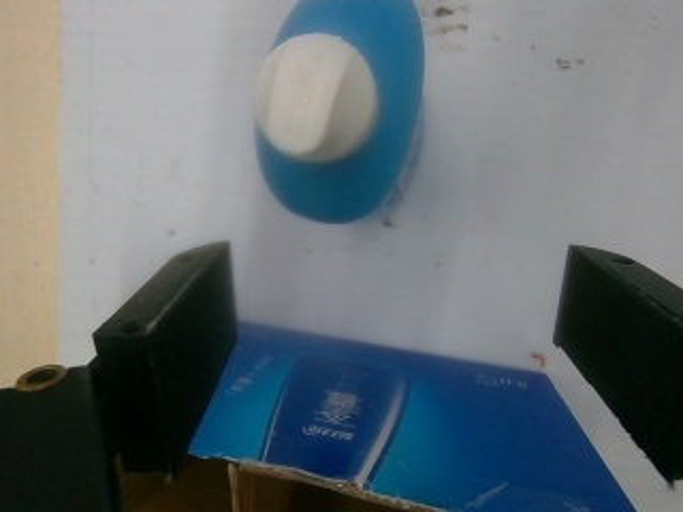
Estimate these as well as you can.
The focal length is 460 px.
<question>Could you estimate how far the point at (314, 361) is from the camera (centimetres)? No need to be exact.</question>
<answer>approximately 28 centimeters</answer>
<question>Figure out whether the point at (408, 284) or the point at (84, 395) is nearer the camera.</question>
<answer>the point at (84, 395)</answer>
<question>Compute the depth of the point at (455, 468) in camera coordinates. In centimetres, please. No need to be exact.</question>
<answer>approximately 18 centimeters</answer>
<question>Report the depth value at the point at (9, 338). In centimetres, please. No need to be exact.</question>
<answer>approximately 39 centimeters</answer>
